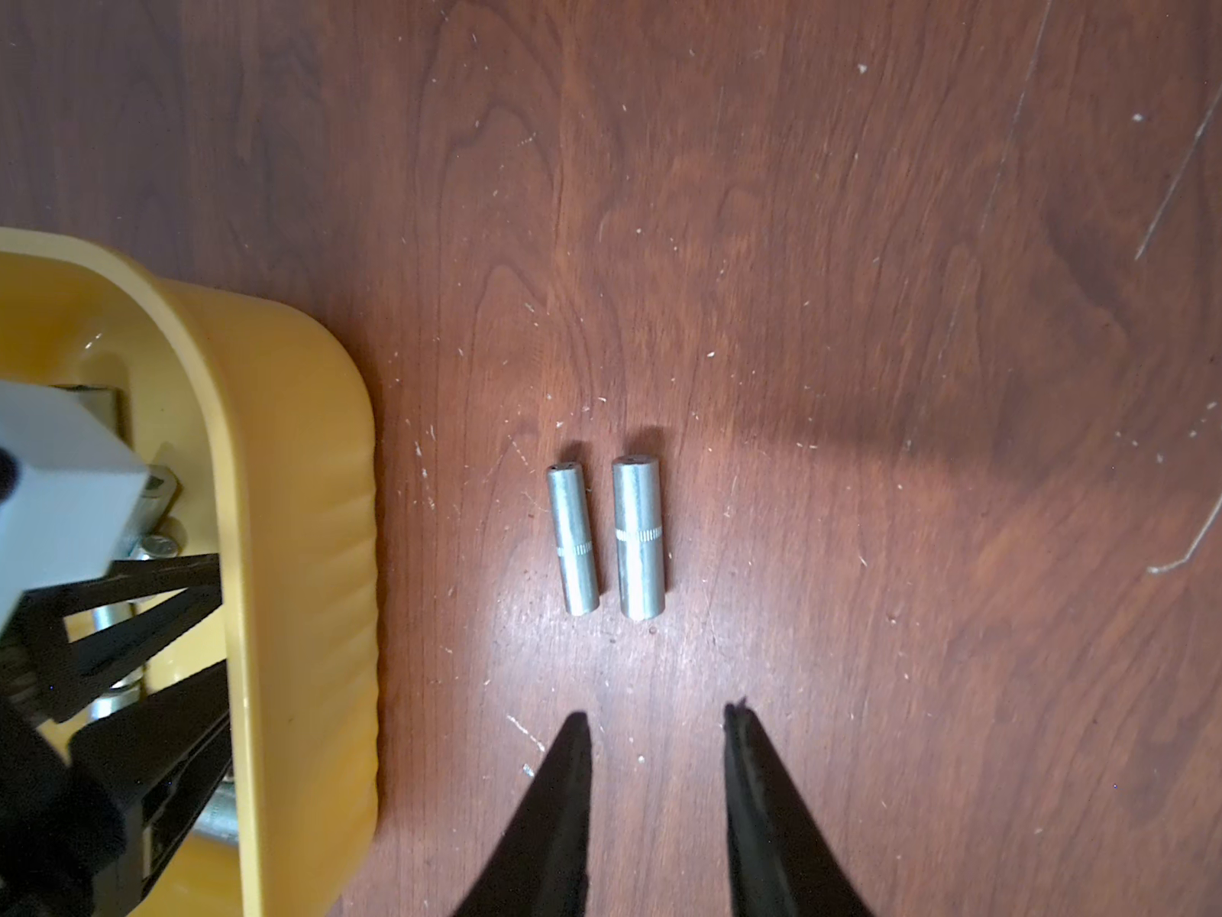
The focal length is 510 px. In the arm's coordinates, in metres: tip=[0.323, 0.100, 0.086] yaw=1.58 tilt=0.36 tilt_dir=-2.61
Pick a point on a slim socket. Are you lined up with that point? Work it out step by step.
Slim socket: pixel (564, 475)
Spot straight below the gripper: (716, 582)
Error right in the picture ≈ -0.048 m
Error up in the picture ≈ 0.033 m
Picture right, in the arm's axes = (cos(yaw), sin(yaw)) = (cos(1.58), sin(1.58)) = (-0.009, 1.000)
Picture up, in the arm's axes = (-sin(yaw), cos(yaw)) = (-1.000, -0.009)
Move = error right × picture right + error up × picture up = -0.048 × (-0.009, 1.000) + 0.033 × (-1.000, -0.009) = (-0.033, -0.048) m
New position = tip + move = (0.323, 0.100) + (-0.033, -0.048) = (0.290, 0.052) m
Distance to move = √((-0.033)² + (-0.048)²) = 0.058 m
Lined up (within 0.02 m)? 0.058 ≥ 0.02, so no
